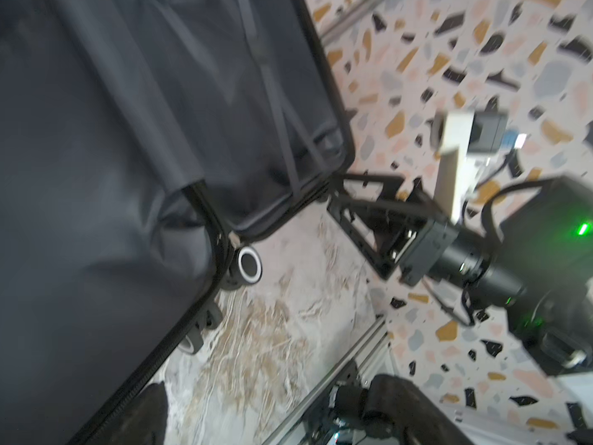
**Pixel [482, 371]: more than 53 cm from the lens or not?**
Yes.

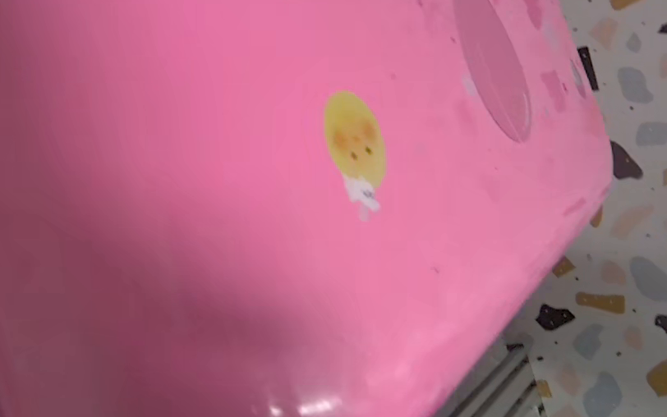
**Pixel [94, 107]: more than 4 cm from the lens or not?**
Yes.

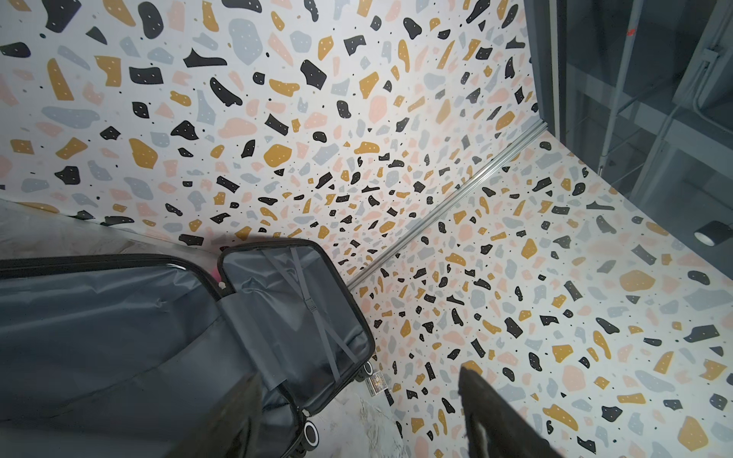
**Pixel [328, 160]: more than 31 cm from the lens or not?**
Yes.

